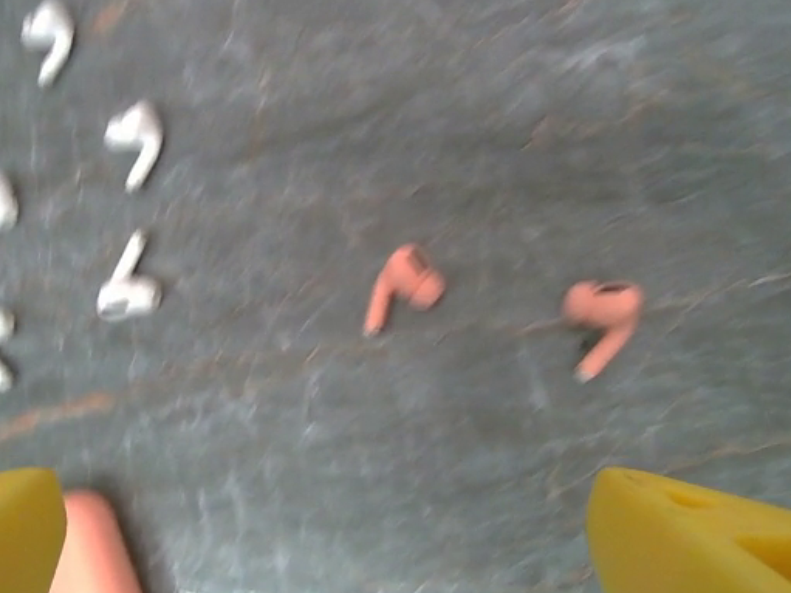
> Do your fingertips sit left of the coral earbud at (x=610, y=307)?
yes
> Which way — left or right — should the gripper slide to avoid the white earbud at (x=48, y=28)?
right
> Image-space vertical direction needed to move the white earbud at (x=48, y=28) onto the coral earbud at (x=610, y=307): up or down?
down
